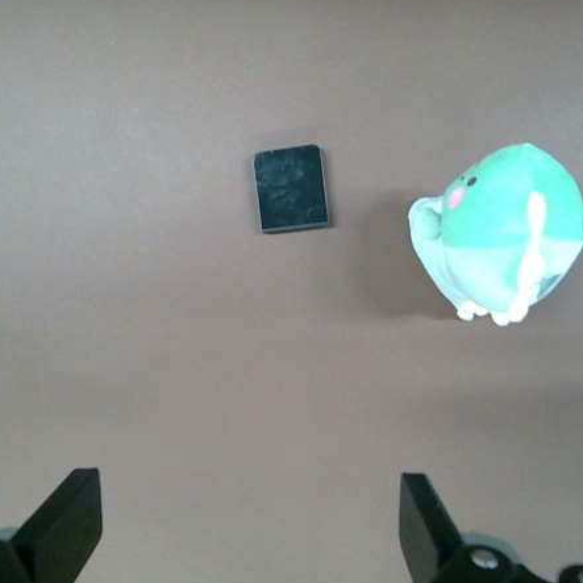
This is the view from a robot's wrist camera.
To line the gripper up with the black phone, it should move one inch right and six inches up.
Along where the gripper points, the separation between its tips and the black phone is fifteen inches.
